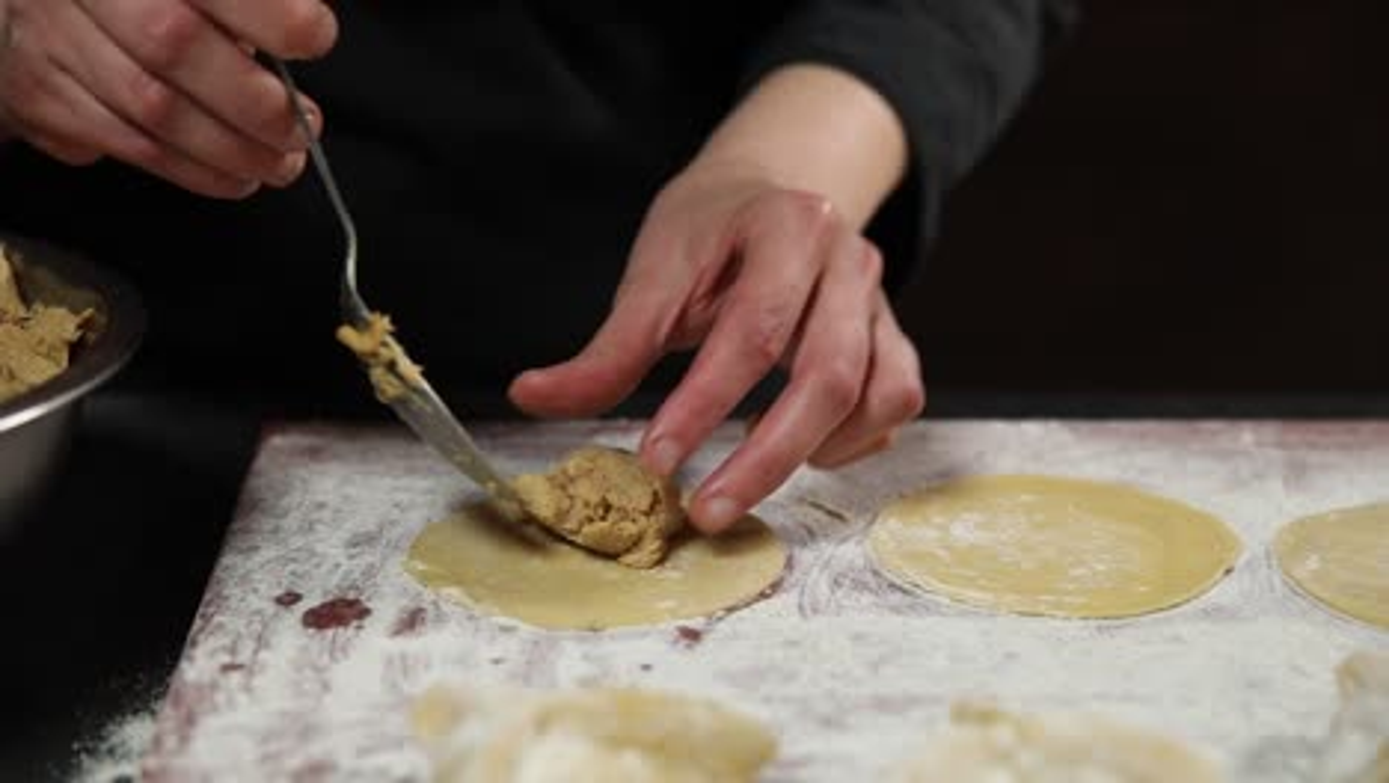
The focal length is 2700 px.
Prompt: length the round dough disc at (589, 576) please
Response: about 10.0 centimetres

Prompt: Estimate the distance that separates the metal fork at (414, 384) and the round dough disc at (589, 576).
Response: about 7.1 centimetres

